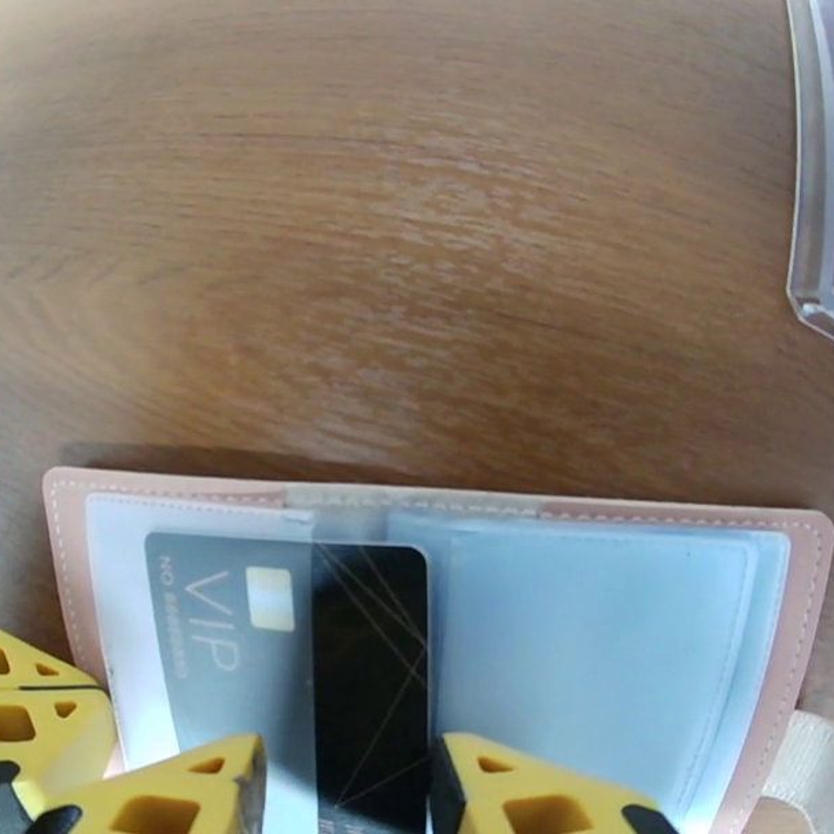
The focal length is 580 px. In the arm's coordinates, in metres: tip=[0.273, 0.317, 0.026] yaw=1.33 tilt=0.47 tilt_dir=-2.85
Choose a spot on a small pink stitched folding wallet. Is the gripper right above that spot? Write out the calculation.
Small pink stitched folding wallet: pixel (807, 575)
Spot straight below the gripper: (390, 724)
Gap right in the picture: about 0.080 m
Gap up in the picture: about 0.026 m
Picture right, in the arm's axes = (cos(yaw), sin(yaw)) = (cos(1.33), sin(1.33)) = (0.238, 0.971)
Picture up, in the arm's axes = (-sin(yaw), cos(yaw)) = (-0.971, 0.238)
Move = gap right * picture right + gap up * picture up = 0.080 * (0.238, 0.971) + 0.026 * (-0.971, 0.238) = (-0.006, 0.084) m
Target = tip + move = (0.273, 0.317) + (-0.006, 0.084) = (0.267, 0.401) m
Distance to move = sqrt((-0.006)^2 + 0.084^2) = 0.084 m
Lined up (within 0.02 m)? 0.084 >= 0.02, so no
